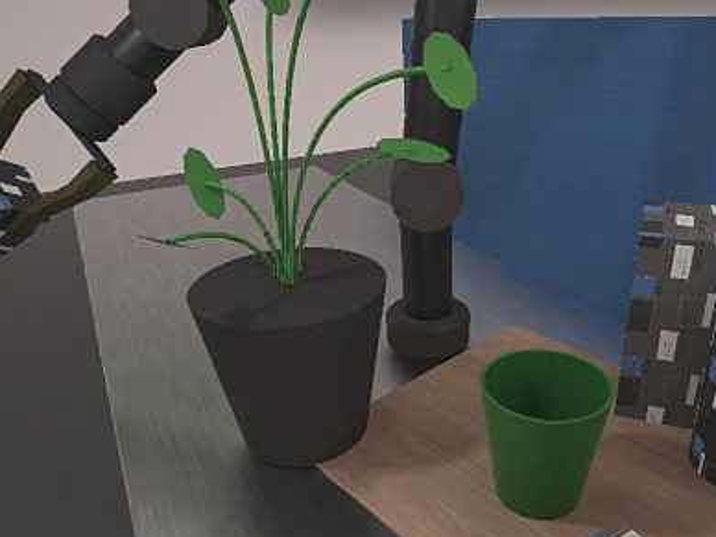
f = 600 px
The actual distance between point column 419, row 152 and the cup at column 541, row 449 is close to 21.6 cm.
The actual distance between point column 41, row 449 and point column 165, row 290 is close to 114.8 cm.
The actual distance between point column 528, row 369 and point column 528, row 423 is close to 7.9 cm.
The actual distance between point column 11, row 430 and point column 565, row 510 is close to 178.1 cm.
Of point column 11, row 430 and the cup at column 541, row 449, the lower depth value goes to the cup at column 541, row 449.
The photo places point column 528, row 369 at a depth of 42.3 cm.
Point column 165, row 290 sits 79.7 cm from the camera.
